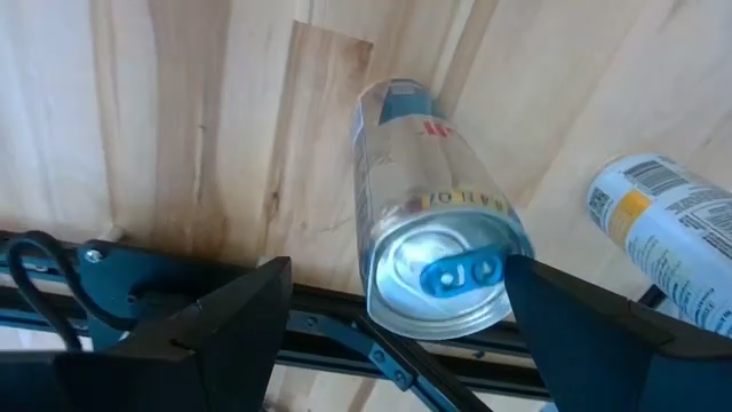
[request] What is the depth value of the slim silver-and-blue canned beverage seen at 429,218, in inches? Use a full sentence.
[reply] Seen from the camera, the slim silver-and-blue canned beverage seen at 429,218 lies at a depth of 4.0 inches.
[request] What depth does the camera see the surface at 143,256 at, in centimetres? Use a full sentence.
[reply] In camera coordinates, the surface at 143,256 has a depth of 23.9 centimetres.
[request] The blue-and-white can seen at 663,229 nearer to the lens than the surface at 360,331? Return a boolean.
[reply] True
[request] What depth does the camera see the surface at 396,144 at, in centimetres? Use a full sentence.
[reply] Relative to the camera, the surface at 396,144 sits at a depth of 13.5 centimetres.
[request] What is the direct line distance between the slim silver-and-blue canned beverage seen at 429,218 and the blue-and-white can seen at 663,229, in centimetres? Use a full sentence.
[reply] The slim silver-and-blue canned beverage seen at 429,218 and the blue-and-white can seen at 663,229 are 16.4 centimetres apart.
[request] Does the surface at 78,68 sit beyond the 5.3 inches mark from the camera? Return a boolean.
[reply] True
